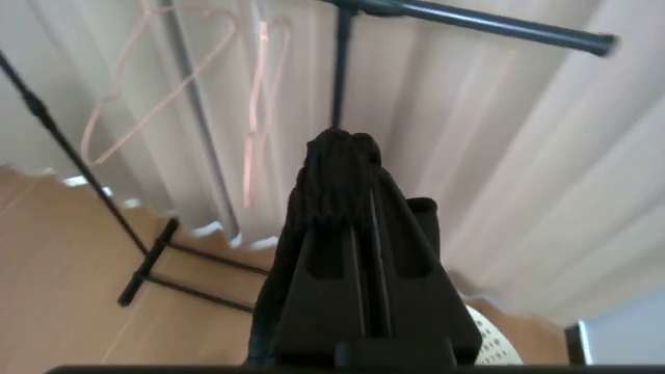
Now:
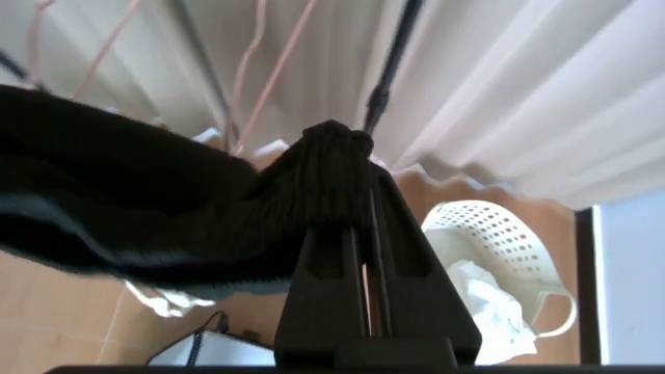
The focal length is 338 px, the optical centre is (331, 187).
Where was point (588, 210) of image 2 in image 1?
[576, 327]
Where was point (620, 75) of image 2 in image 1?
[541, 184]
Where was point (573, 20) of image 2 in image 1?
[488, 139]
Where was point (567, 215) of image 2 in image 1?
[556, 332]
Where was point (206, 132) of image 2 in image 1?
[210, 225]
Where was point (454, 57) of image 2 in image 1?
[408, 165]
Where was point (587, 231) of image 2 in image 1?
[579, 349]
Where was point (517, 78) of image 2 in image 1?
[463, 184]
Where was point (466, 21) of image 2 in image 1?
[410, 137]
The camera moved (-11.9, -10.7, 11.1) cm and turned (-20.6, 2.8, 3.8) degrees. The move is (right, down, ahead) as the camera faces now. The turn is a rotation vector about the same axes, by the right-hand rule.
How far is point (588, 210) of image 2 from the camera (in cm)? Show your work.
Match in image 1: (576, 327)
Lens distortion: small
Corrected for the turn = (576, 327) rotated by (20.6, -2.8, -3.8) degrees = (540, 182)
Shift in x = 540 − 588 = -48 px
Pixels from centre = 540 − 331 = 209 px
Depth = (focal length × move right − pixels from centre × move ahead) ÷ shift = (338 × (-11.9) − 209 × 11.1) ÷ (-48) = (-4022.2 − 2319.9) ÷ (-48) = -6342.1 ÷ (-48) = 132.1 cm
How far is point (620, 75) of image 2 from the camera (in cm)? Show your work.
Match in image 1: (541, 184)
Lens distortion: small
Corrected for the turn = (541, 184) rotated by (20.6, -2.8, -3.8) degrees = (529, 44)
Shift in x = 529 − 620 = -91 px
Pixels from centre = 529 − 331 = 198 px
Depth = (focal length × move right − pixels from centre × move ahead) ÷ shift = (338 × (-11.9) − 198 × 11.1) ÷ (-91) = (-4022.2 − 2197.8) ÷ (-91) = -6220 ÷ (-91) = 68.4 cm
